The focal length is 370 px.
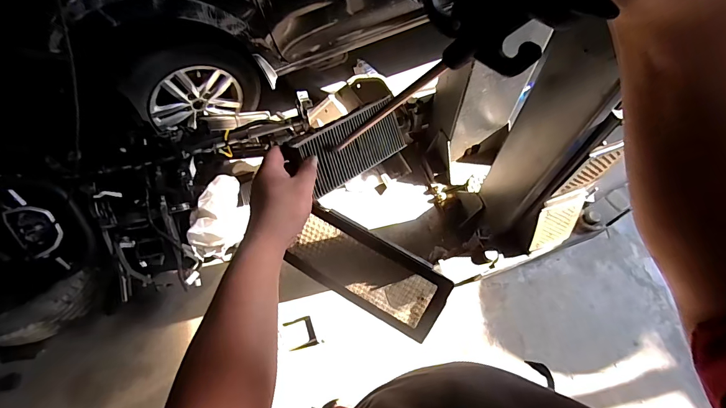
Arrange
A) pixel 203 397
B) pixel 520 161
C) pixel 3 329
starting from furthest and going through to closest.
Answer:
pixel 3 329
pixel 520 161
pixel 203 397

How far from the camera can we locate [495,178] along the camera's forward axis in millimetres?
1283

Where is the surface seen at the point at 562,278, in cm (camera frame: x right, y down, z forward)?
(79.1, 29.5, 145.7)

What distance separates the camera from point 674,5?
150 millimetres

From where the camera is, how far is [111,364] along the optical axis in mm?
1452

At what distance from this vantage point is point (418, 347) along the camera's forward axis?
139.0cm

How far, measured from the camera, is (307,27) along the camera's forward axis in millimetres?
1521

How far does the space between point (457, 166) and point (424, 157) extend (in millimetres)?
178

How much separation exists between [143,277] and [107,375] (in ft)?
1.466

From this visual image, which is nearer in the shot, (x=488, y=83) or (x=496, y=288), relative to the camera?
(x=488, y=83)

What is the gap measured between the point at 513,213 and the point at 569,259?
489 mm

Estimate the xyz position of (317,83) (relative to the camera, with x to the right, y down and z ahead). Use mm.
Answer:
(-232, -623, 1890)

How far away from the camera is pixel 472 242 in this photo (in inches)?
56.90

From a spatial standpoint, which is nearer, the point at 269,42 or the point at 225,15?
the point at 225,15

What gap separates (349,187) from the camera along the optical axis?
1.684 m

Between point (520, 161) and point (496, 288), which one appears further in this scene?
point (496, 288)

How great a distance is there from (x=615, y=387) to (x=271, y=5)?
1.811 metres

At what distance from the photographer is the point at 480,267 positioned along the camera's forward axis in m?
1.333

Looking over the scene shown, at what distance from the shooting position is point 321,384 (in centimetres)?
134.5

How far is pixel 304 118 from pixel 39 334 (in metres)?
1.250

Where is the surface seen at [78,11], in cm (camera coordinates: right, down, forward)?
(-83.6, -56.4, 107.5)

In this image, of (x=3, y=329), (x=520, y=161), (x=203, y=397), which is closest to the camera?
(x=203, y=397)

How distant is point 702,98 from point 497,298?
1399 millimetres
